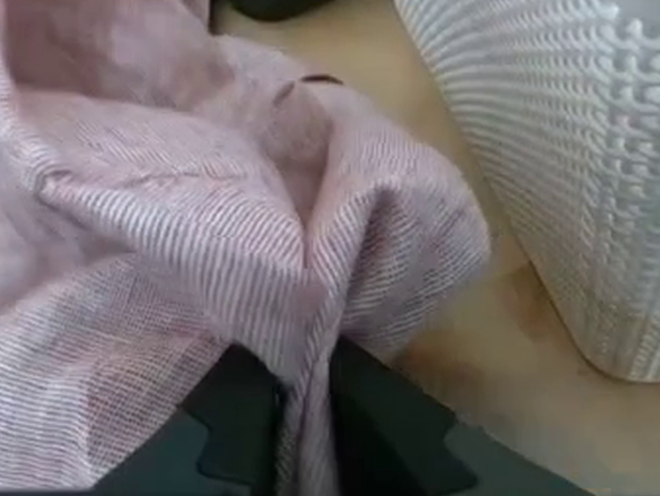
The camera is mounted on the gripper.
camera range to the pink garment located at (298, 316) (millimeters) = 90
camera range to pixel (394, 269) (millimeters) = 105
camera range to pixel (500, 395) (millimeters) = 265
camera range to pixel (324, 283) (millimeters) = 91
camera range to pixel (375, 295) (millimeters) = 106
camera range to pixel (402, 306) (millimeters) = 113
more distant of pixel (471, 163) / pixel (194, 412) = pixel (471, 163)
3D dist the pink garment located at (298, 316) to pixel (500, 395) (millimeters) = 195
